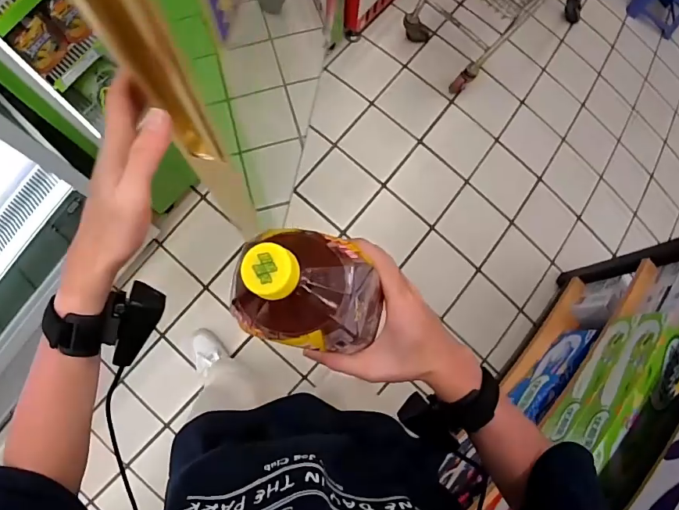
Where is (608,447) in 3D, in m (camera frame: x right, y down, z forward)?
(0.532, 0.356, 0.768)

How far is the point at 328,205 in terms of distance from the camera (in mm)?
1535

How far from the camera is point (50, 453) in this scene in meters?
0.306

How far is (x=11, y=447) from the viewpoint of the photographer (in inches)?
11.98

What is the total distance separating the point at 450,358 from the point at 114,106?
335 millimetres

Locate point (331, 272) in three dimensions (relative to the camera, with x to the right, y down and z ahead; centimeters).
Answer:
(-0.5, 1.1, 30.1)

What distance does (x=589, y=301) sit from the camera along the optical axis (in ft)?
4.350

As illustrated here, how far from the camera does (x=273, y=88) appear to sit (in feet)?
5.114

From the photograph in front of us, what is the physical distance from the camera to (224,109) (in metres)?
1.475

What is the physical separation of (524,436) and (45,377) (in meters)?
0.412

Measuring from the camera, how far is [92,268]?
0.290 m

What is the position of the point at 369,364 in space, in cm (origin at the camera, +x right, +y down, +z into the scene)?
(2.7, 8.9, 39.4)

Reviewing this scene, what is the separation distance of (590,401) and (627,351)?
0.128 metres

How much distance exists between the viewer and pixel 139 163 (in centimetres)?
27.5

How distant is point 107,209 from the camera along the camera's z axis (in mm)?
280
